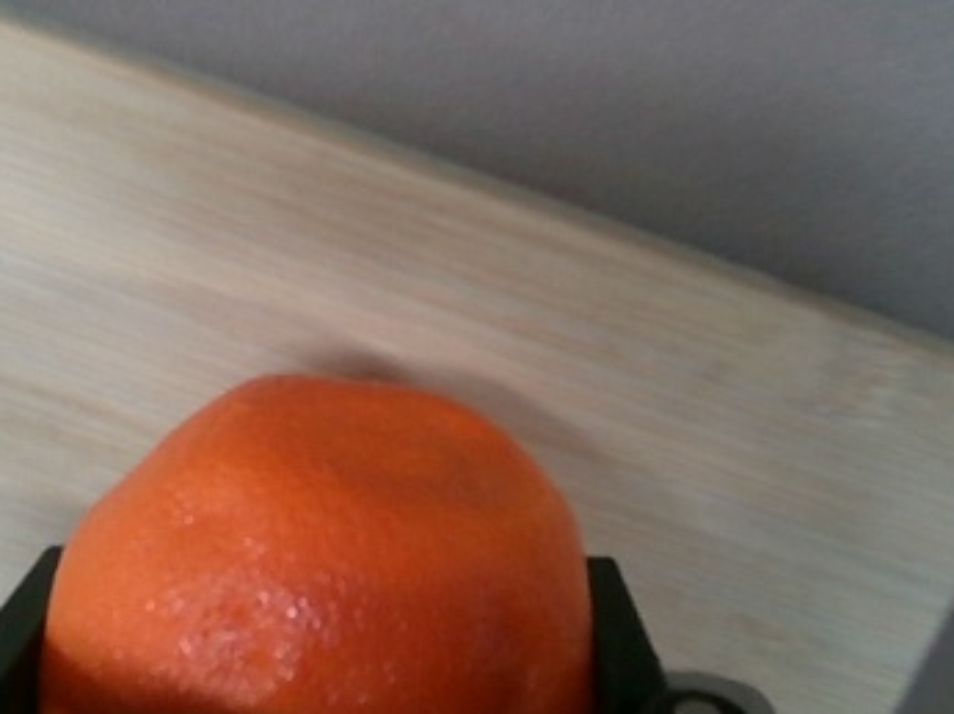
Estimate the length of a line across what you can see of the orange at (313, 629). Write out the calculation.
True size ~ 6.5 cm
Opposite edges: (48, 629), (588, 629)
Size in the image = 588 - 48 = 540 px
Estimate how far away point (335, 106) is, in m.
0.179
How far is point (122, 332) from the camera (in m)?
0.176
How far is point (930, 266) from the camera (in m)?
0.181
